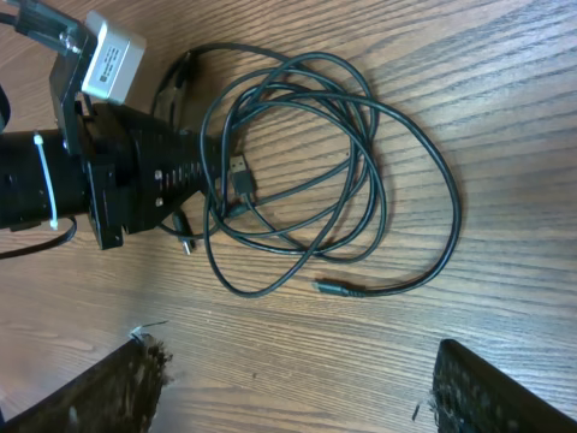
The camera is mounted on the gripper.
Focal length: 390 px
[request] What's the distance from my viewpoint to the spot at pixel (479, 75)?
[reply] Relative to the camera, the spot at pixel (479, 75) sits at a depth of 208 millimeters.
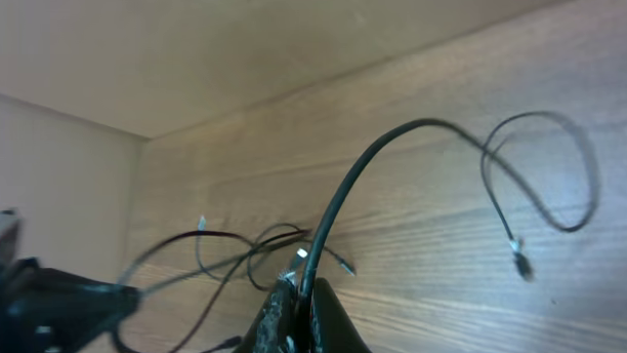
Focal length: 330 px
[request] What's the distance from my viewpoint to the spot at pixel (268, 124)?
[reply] Relative to the camera, the spot at pixel (268, 124) sits at a depth of 715 millimeters.
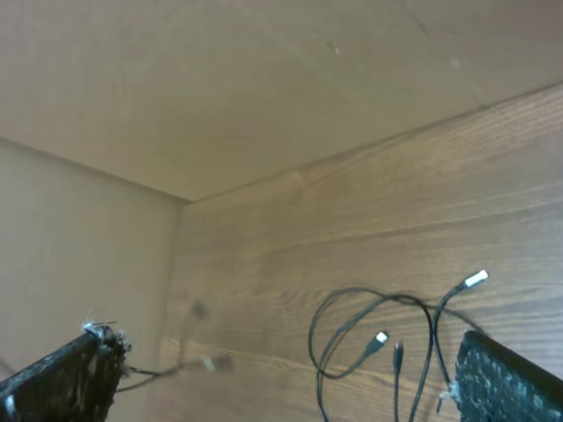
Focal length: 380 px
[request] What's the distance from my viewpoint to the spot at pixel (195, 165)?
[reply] Relative to the camera, the spot at pixel (195, 165) sits at a depth of 863 millimeters.
